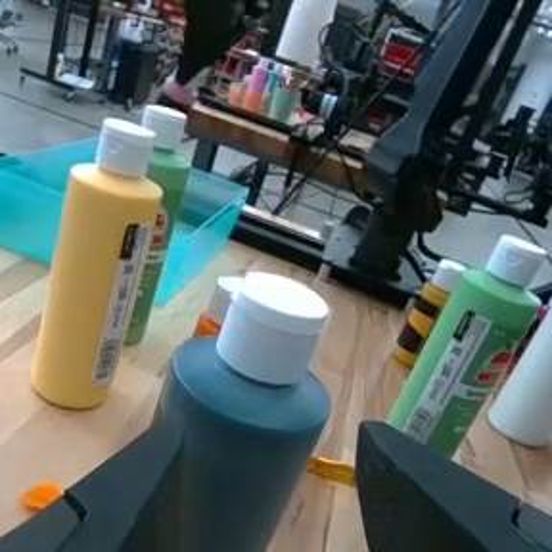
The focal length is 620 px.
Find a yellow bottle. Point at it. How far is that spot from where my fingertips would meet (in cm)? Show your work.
Where the fingertips would meet: at (276, 459), depth ≈ 11.0 cm
Yellow bottle: at (114, 198), depth ≈ 32.7 cm
Forward = object depth − fingertip depth = 32.7 − 11.0 = 21.7 cm
Right of the fingertips ≈ -6.5 cm
Down from the fingertips ≈ -9.9 cm
Straight-line distance = √(forward² + right² + down²) = √(21.7² + (-6.5)² + (-9.9)²) = 24.7 cm
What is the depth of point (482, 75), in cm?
67.0
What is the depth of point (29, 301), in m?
0.503
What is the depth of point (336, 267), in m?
0.801
